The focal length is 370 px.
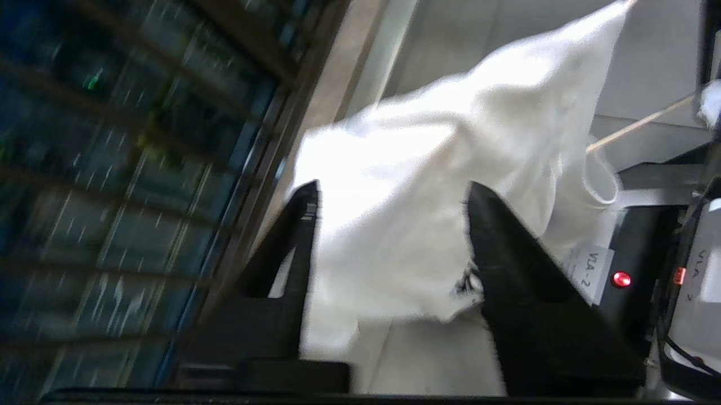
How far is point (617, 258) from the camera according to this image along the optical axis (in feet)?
2.147

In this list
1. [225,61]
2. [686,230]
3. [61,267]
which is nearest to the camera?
[686,230]

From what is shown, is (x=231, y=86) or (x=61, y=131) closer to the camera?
(x=61, y=131)

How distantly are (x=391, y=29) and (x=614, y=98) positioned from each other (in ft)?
2.096

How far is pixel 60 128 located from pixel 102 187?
0.376 ft

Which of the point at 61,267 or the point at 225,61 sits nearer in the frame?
the point at 61,267

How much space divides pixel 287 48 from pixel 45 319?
750 mm

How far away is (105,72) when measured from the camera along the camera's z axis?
596 millimetres

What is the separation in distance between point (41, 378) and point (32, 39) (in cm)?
56.6

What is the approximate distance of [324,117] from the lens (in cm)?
95.2

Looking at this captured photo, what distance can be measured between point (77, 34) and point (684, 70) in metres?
1.265

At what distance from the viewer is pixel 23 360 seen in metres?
0.613

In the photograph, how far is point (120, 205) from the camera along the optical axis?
67.0cm

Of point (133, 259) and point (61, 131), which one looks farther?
point (133, 259)

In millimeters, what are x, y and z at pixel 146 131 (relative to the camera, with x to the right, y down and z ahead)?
(-395, -138, 668)

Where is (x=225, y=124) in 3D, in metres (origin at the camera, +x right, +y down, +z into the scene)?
(-0.310, -0.188, 0.831)

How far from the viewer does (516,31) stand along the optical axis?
1094 mm

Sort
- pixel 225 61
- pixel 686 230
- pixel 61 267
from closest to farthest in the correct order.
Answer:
pixel 686 230, pixel 61 267, pixel 225 61

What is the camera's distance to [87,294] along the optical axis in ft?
2.207

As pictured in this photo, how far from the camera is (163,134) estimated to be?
2.298ft

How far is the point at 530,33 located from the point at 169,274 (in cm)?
116.5

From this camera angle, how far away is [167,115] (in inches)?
27.87

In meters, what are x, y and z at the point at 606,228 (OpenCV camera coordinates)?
(0.456, 0.041, 0.681)
